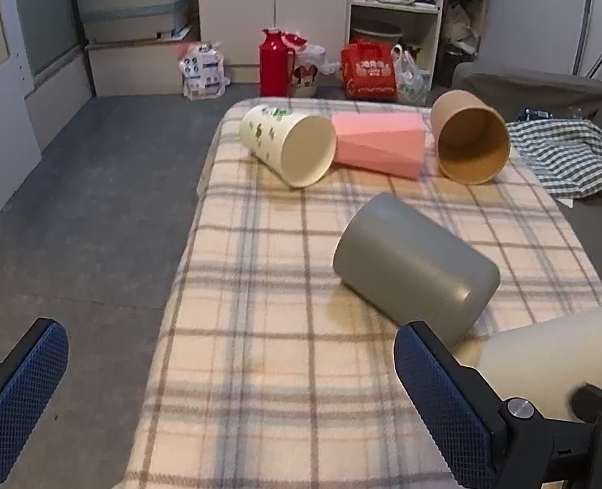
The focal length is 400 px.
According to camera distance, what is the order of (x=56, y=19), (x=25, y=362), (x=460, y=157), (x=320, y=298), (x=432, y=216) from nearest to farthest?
(x=25, y=362) → (x=320, y=298) → (x=432, y=216) → (x=460, y=157) → (x=56, y=19)

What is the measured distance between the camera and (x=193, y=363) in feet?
0.792

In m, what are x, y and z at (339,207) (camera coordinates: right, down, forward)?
(0.036, -0.033, 0.370)

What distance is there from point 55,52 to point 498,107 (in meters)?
1.719

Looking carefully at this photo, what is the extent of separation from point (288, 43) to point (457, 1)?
1060mm

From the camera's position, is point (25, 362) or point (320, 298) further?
point (320, 298)

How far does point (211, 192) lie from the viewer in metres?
0.371

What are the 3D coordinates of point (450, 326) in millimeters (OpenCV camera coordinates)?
(92, 50, 229)

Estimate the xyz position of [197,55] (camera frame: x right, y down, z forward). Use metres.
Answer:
(-0.442, -0.842, 1.600)

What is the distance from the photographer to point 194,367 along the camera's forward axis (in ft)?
0.787

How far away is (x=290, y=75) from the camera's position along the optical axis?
155.3 centimetres

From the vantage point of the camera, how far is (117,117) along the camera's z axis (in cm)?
156.1

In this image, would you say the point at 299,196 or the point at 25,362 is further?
the point at 299,196

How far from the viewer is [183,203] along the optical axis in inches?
45.83

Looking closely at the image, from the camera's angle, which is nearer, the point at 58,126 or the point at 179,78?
the point at 58,126

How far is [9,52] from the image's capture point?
992mm

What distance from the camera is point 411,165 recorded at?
389 mm

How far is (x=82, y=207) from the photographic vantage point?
1.112 metres

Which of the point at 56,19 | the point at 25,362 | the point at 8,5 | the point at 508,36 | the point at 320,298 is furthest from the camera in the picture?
the point at 508,36

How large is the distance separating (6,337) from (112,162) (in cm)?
77.0

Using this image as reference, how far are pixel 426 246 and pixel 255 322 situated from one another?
124mm

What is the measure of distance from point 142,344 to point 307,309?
65.1cm

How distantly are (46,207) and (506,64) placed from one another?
6.903 ft
